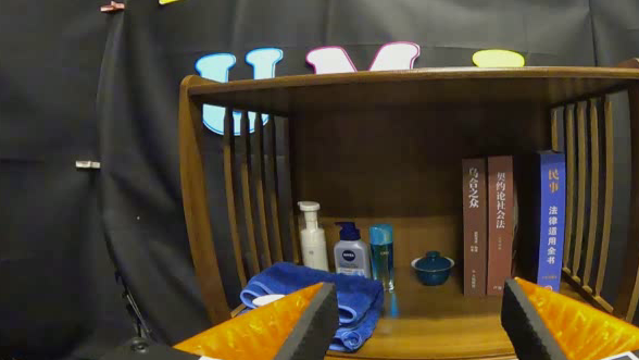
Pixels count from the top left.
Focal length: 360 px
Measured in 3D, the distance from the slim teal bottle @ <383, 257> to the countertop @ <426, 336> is 18.7 cm.
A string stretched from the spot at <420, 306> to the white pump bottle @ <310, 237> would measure 22.6 cm.
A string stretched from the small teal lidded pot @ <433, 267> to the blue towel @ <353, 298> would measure 18.7 cm.
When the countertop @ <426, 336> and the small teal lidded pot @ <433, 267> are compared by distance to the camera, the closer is the countertop.
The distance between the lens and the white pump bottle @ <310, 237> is 61.8 cm.
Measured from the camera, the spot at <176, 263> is 126.8 cm away.
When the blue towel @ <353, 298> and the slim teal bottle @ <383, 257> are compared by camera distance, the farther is the slim teal bottle.
